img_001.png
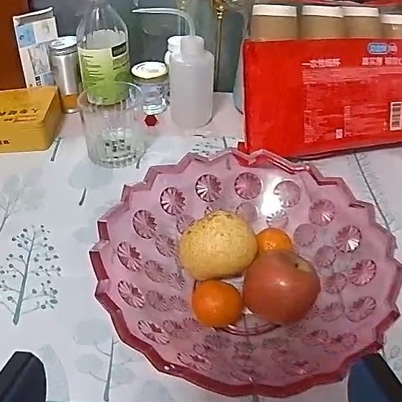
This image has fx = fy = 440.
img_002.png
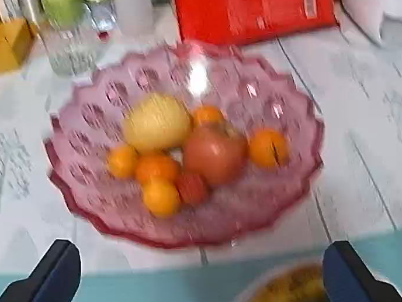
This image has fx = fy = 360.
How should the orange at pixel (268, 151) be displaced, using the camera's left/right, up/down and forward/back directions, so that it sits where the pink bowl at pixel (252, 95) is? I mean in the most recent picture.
Left by 0.002 m, up by 0.065 m, forward by 0.084 m.
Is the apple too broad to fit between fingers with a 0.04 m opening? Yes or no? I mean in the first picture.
Yes.
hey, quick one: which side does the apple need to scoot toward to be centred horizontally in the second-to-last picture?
Left.
